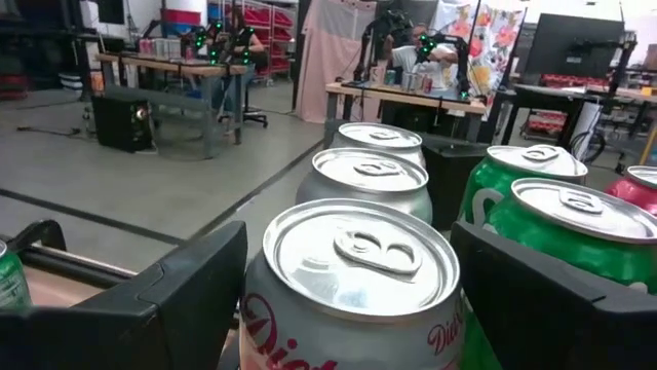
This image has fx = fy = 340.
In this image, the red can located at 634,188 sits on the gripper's right.
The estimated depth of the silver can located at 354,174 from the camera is fifteen centimetres.
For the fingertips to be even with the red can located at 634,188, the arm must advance eight centimetres.
